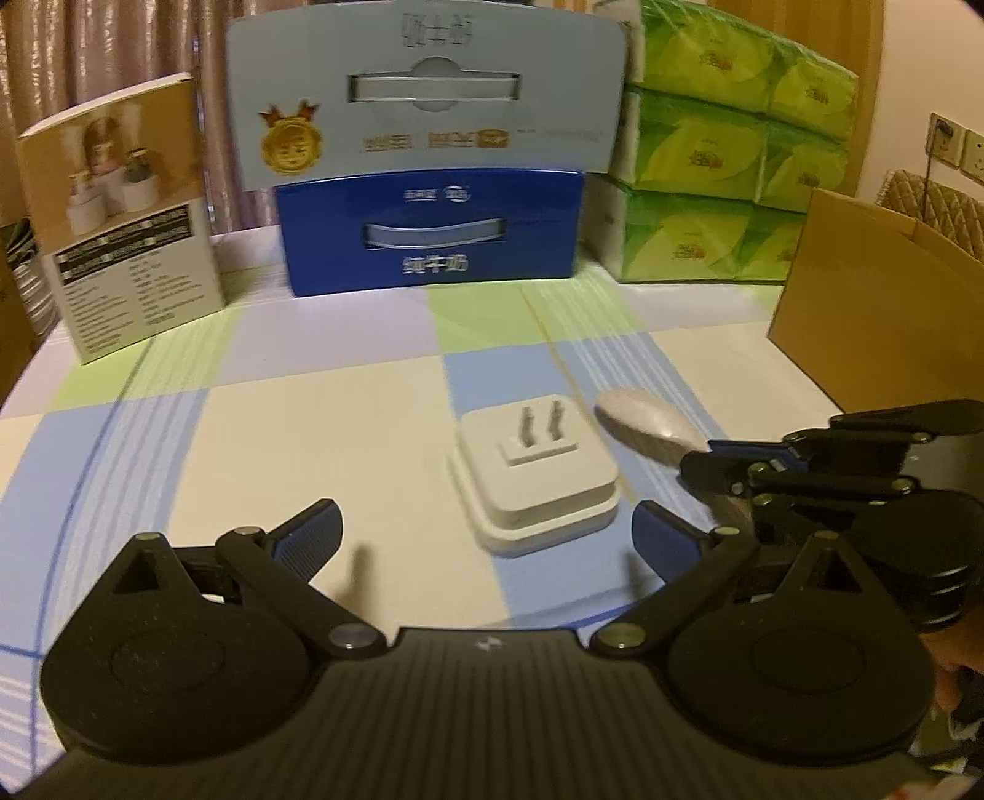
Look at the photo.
Prompt: Farther one, the white plug adapter or the cardboard box seen at column 879, row 312?
Response: The cardboard box, by depth.

Prompt: Planning a pinch grasp on the white plug adapter: how wide is it? Answer in mm.
Response: About 62 mm across.

